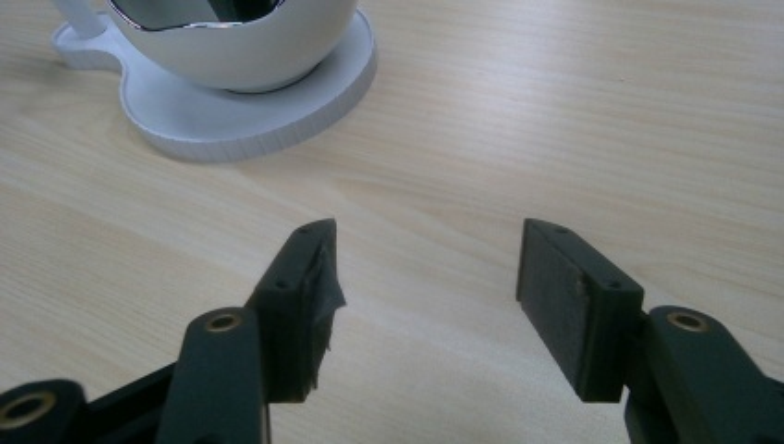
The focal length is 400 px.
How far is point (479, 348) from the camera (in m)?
0.149
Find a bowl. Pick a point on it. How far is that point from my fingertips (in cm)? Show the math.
Where the fingertips would meet: at (423, 245), depth ≈ 11.2 cm
Bowl: at (241, 45), depth ≈ 18.5 cm
Forward = object depth - fingertip depth = 18.5 - 11.2 = 7.3 cm
Right of the fingertips ≈ -7.8 cm
Down from the fingertips ≈ -8.8 cm
Distance = sqrt(forward^2 + right^2 + down^2) = sqrt(7.3^2 + (-7.8)^2 + (-8.8)^2) = 13.8 cm
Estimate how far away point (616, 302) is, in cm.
6.9
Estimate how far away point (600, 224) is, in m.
0.173
